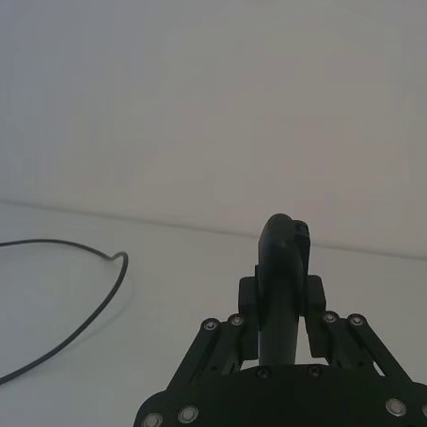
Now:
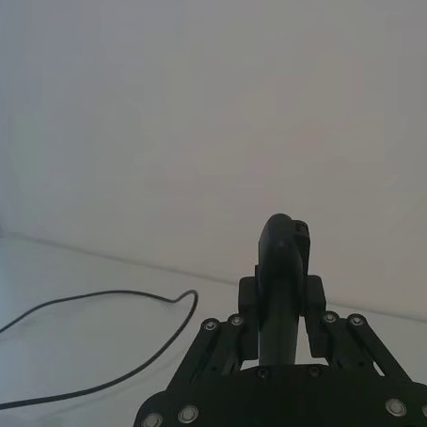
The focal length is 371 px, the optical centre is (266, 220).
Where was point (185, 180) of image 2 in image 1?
[124, 111]
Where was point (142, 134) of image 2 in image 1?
[69, 53]
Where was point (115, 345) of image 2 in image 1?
[48, 294]
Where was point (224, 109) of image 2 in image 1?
[173, 25]
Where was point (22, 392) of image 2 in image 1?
out of view
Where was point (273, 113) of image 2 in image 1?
[230, 32]
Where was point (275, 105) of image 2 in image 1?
[232, 23]
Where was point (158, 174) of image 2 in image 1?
[90, 104]
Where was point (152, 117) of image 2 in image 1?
[82, 32]
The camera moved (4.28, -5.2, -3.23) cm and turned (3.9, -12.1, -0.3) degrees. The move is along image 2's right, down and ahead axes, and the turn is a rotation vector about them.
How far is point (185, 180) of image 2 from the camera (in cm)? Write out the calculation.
Same point in image 1: (124, 111)
Lens distortion: small
Without the rotation = (124, 111) rotated by (-3.9, 12.1, 0.3) degrees = (210, 143)
Disparity in y = 143 − 180 = -37 px
Pixels from centre = 143 − 220 = -77 px
Depth = (focal length × move down − pixels from centre × move ahead) ÷ disparity = (371 × (-5.2) − (-77) × (-3.23)) ÷ (-37) = (-1929.2 − 248.71) ÷ (-37) = -2177.91 ÷ (-37) = 58.9 cm
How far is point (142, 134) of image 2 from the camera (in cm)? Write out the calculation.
Same point in image 1: (69, 53)
Lens distortion: small
Without the rotation = (69, 53) rotated by (-3.9, 12.1, 0.3) degrees = (165, 94)
Disparity in y = 94 − 134 = -40 px
Pixels from centre = 94 − 220 = -126 px
Depth = (focal length × move down − pixels from centre × move ahead) ÷ disparity = (371 × (-5.2) − (-126) × (-3.23)) ÷ (-40) = (-1929.2 − 406.98) ÷ (-40) = -2336.18 ÷ (-40) = 58.4 cm
